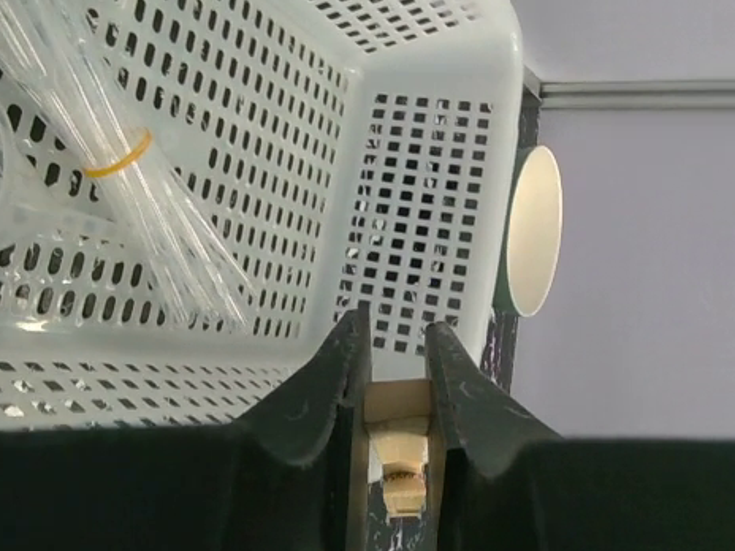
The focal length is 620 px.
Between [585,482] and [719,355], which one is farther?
[719,355]

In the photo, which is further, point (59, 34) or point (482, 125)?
point (482, 125)

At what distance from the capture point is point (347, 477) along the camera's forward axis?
0.09m

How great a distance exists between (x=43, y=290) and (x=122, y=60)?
0.10m

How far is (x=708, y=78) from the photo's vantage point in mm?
682

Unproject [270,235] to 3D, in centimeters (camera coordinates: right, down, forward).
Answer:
(-5.4, -2.3, 34.9)

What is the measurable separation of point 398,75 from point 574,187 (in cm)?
47.6

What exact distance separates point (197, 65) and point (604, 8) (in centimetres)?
39.9

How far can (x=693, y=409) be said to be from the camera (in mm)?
724

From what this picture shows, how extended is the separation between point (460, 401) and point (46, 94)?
0.21 m

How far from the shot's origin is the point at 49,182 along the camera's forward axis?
0.24 meters

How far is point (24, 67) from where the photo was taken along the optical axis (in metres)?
0.22

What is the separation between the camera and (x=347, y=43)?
372mm

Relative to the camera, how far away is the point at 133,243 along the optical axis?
275 millimetres

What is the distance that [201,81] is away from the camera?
296 mm

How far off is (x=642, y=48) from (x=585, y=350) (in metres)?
0.38

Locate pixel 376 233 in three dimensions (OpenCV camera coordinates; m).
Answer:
(0.006, -0.027, 0.390)

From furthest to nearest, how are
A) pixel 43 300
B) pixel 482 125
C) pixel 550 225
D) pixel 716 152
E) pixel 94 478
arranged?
1. pixel 716 152
2. pixel 550 225
3. pixel 482 125
4. pixel 43 300
5. pixel 94 478

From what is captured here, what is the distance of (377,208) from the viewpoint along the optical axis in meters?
0.39

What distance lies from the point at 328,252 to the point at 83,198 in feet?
0.54

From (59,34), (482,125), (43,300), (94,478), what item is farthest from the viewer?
(482,125)

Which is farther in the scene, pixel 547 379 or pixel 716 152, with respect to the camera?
pixel 547 379

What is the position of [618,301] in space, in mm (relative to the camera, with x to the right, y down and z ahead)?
(320, 33, 767)
